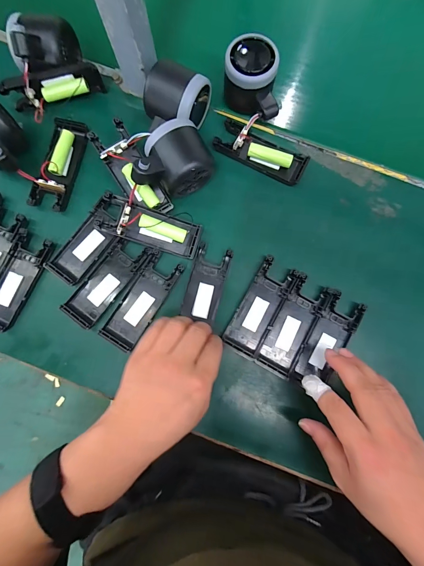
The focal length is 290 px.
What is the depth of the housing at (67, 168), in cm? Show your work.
Endpoints: (82, 122), (52, 209)
True span ≈ 10.1 cm
Span in the image = √((82 - 52)² + (209 - 122)²) = 92 px
Distance = focal length × true span / span in the image = 290 × 10.1 / 92 = 31.8 cm
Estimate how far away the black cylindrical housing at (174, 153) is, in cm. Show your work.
Endpoints: (161, 123), (198, 189)
True span ≈ 7.7 cm
Span in the image = √((198 - 161)² + (189 - 123)²) = 76 px
Distance = focal length × true span / span in the image = 290 × 7.7 / 76 = 29.4 cm
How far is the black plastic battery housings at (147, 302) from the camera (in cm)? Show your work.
Endpoints: (179, 264), (121, 349)
True span ≈ 10.6 cm
Span in the image = √((179 - 121)² + (349 - 264)²) = 103 px
Distance = focal length × true span / span in the image = 290 × 10.6 / 103 = 29.8 cm
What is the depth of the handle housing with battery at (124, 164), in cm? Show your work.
Endpoints: (113, 120), (170, 211)
True span ≈ 11.3 cm
Span in the image = √((170 - 113)² + (211 - 120)²) = 107 px
Distance = focal length × true span / span in the image = 290 × 11.3 / 107 = 30.6 cm
